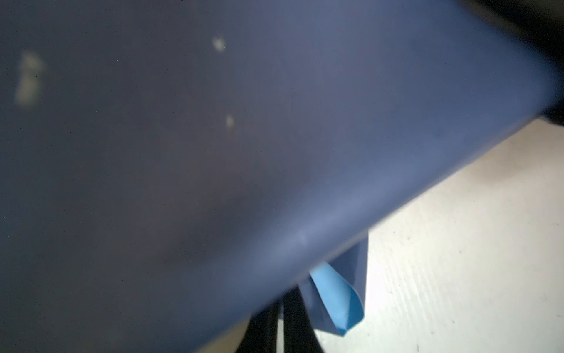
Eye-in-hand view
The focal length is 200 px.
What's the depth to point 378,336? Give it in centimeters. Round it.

Approximately 11 cm

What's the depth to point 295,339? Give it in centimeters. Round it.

Approximately 6 cm

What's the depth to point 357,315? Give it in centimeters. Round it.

Approximately 10 cm

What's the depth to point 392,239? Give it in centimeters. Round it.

Approximately 12 cm

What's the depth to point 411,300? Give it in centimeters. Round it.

Approximately 12 cm

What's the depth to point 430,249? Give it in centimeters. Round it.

Approximately 13 cm

